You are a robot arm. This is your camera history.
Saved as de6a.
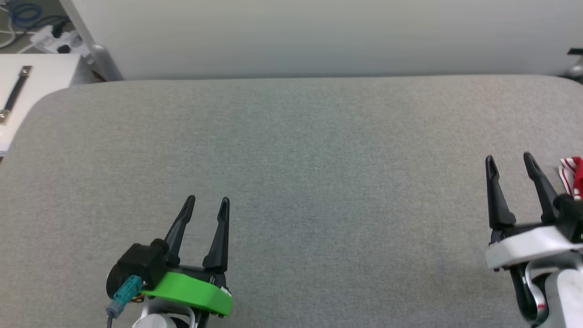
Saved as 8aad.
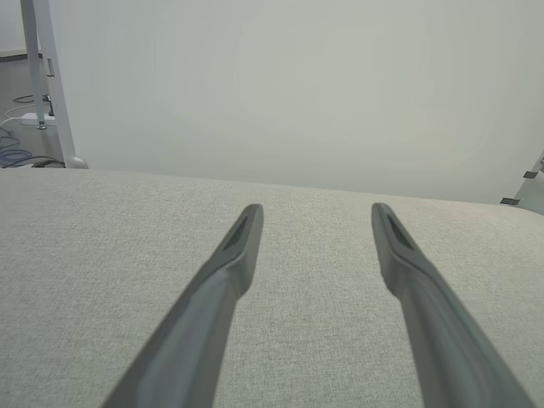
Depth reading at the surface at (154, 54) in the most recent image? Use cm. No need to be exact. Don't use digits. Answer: fifty-six centimetres
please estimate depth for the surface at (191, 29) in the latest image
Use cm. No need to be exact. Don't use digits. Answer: fifty-four centimetres
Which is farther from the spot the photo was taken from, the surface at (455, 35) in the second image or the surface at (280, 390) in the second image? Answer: the surface at (455, 35) in the second image
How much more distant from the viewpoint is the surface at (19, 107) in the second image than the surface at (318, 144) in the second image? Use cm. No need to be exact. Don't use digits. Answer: eighty-six centimetres
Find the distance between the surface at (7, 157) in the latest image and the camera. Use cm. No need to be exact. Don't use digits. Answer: one hundred fourteen centimetres
